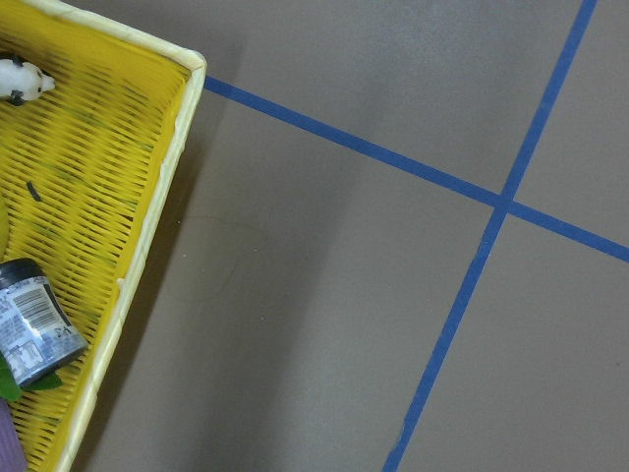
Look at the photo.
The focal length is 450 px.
1. nearer the camera? the spot at x=160, y=152 or the spot at x=571, y=248
spot at x=160, y=152
2. Looking at this photo, what's the depth of the spot at x=132, y=313? I need it in centimetres. Leave out the unit.
34.8
3. What is the true 3D distance from the spot at x=456, y=436 to the spot at x=405, y=71? I need it in centimetres. Leave out the unit.
27.9
4. How far does the spot at x=421, y=64 lie from the point of view of this shot? I need it in centimetres. Leave out the unit.
34.0
5. What distance is the spot at x=456, y=436 from the camera at? I need it in centimetres. Leave out the unit.
34.4
6. Estimate the camera's range to the spot at x=32, y=329. I need it in centimetres. Leave out the unit.
30.0
7. Does the spot at x=405, y=71 fall at a range of less than 50 centimeters from the camera? Answer yes or no.
yes
